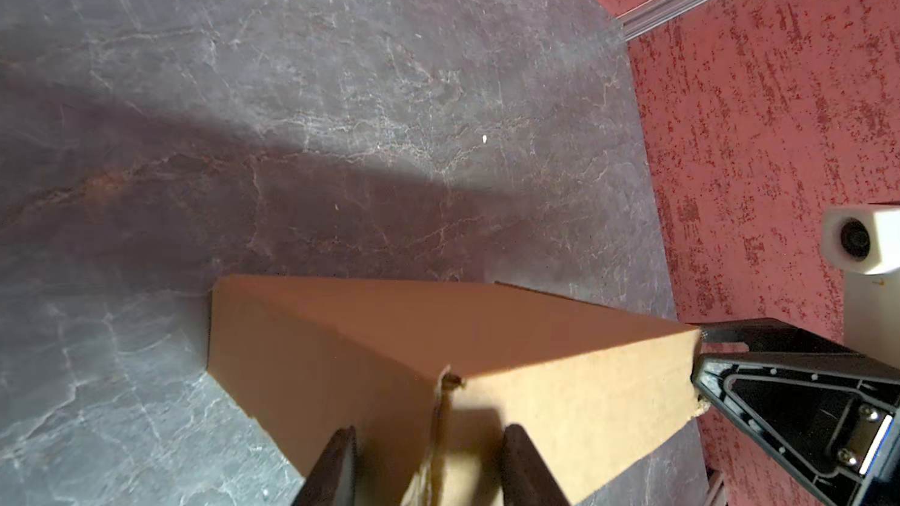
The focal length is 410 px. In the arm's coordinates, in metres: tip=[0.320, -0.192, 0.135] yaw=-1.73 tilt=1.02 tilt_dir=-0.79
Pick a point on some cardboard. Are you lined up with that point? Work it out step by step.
Cardboard: pixel (427, 365)
Going straight down, the gripper lands at: (425, 454)
Offset right in the picture ≈ -0.007 m
Offset up in the picture ≈ 0.018 m
Picture right, in the arm's axes = (cos(yaw), sin(yaw)) = (cos(-1.73), sin(-1.73)) = (-0.159, -0.987)
Picture up, in the arm's axes = (-sin(yaw), cos(yaw)) = (0.987, -0.159)
Move = offset right × picture right + offset up × picture up = -0.007 × (-0.159, -0.987) + 0.018 × (0.987, -0.159) = (0.019, 0.004) m
New position = tip + move = (0.320, -0.192) + (0.019, 0.004) = (0.339, -0.188) m
Distance to move = √(0.019² + 0.004²) = 0.019 m
Lined up (within 0.02 m)? 0.019 < 0.02, so yes
